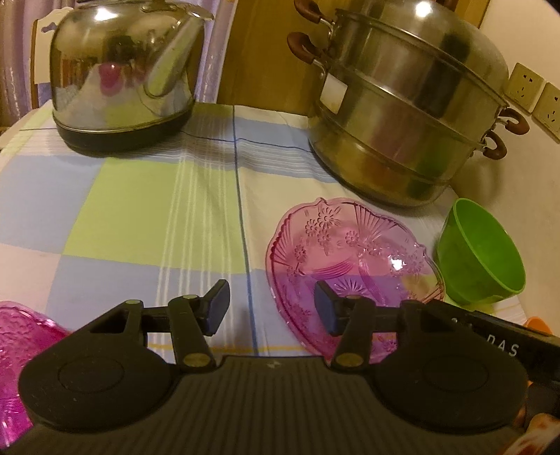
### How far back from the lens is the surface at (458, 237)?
I'd estimate 22.8 centimeters.

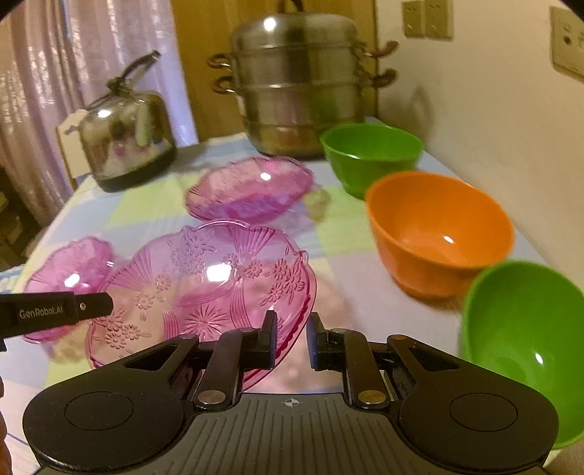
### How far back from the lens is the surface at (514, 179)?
I'd estimate 28.8 centimeters.

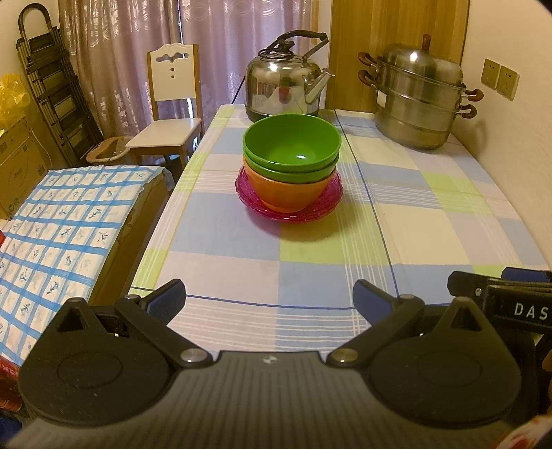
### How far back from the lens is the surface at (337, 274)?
I'd estimate 36.0 centimeters.

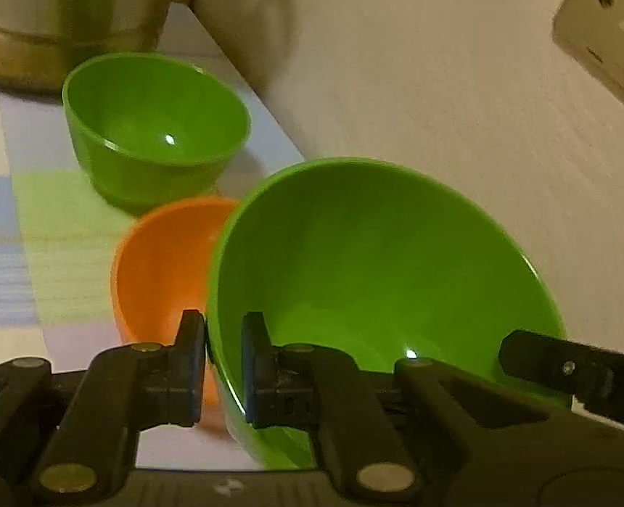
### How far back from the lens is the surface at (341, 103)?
I'd estimate 51.8 centimeters.

